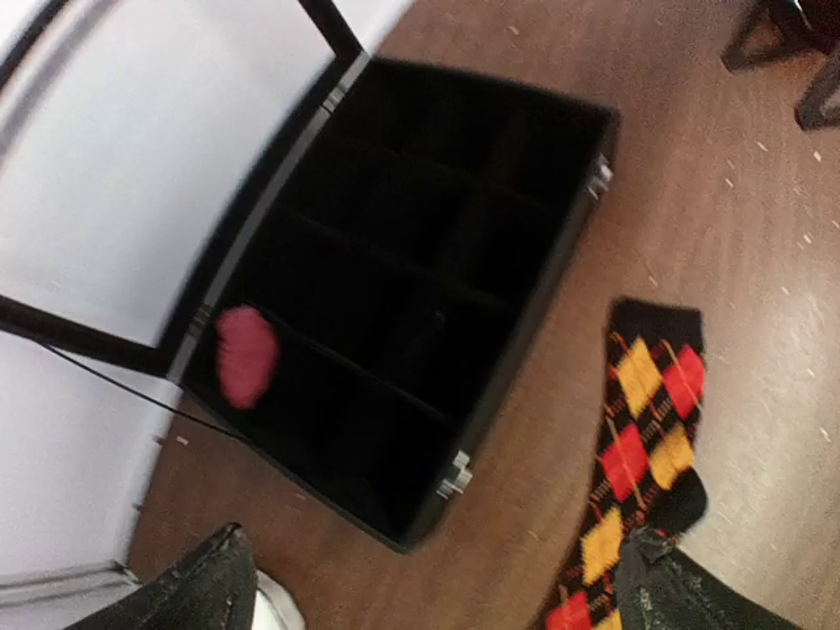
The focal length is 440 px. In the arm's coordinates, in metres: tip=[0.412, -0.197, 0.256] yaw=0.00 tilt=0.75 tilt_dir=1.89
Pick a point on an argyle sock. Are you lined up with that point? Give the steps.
Argyle sock: pixel (654, 341)
Where the gripper would land, going straight down: (525, 483)
Offset right in the image ≈ 0.106 m
Offset up in the image ≈ 0.102 m
Image right, in the arm's axes = (cos(yaw), sin(yaw)) = (cos(0.00), sin(0.00)) = (1.000, 0.000)
Image up, in the arm's axes = (-sin(yaw), cos(yaw)) = (0.000, 1.000)
Move = offset right × image right + offset up × image up = 0.106 × (1.000, 0.000) + 0.102 × (0.000, 1.000) = (0.106, 0.102) m
New position = tip + move = (0.412, -0.197) + (0.106, 0.102) = (0.518, -0.095) m
Length of the move = √(0.106² + 0.102²) = 0.147 m
Lined up (within 0.02 m)? 0.147 ≥ 0.02, so no
